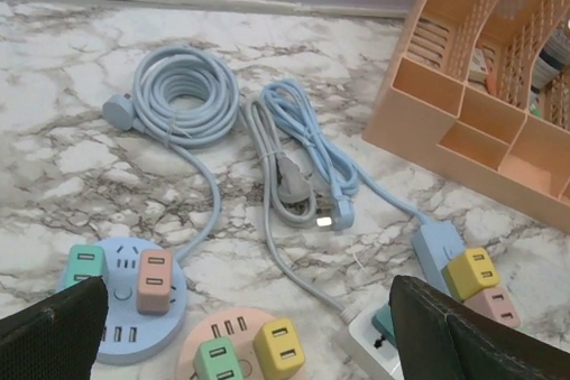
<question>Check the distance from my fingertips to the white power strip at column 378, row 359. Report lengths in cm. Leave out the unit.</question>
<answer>31.8</answer>
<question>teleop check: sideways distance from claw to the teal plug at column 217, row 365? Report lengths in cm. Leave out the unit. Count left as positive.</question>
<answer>3.2</answer>
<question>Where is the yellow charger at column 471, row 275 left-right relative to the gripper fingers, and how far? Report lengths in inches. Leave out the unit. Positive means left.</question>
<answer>-7.7</answer>
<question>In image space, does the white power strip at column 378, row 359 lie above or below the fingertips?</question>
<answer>below</answer>
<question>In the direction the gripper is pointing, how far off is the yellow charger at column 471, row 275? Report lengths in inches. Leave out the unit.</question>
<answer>6.8</answer>
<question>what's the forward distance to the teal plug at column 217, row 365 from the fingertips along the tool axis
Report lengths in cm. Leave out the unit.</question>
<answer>6.7</answer>
